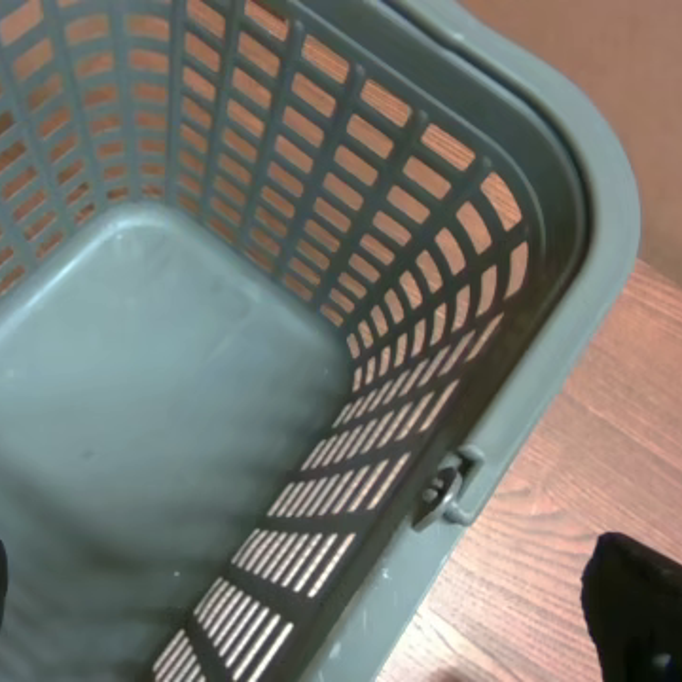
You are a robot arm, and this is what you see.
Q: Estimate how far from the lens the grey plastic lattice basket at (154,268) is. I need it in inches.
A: 18.5
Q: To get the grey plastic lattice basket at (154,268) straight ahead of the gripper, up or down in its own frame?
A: down
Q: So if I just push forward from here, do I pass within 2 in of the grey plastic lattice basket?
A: Nope
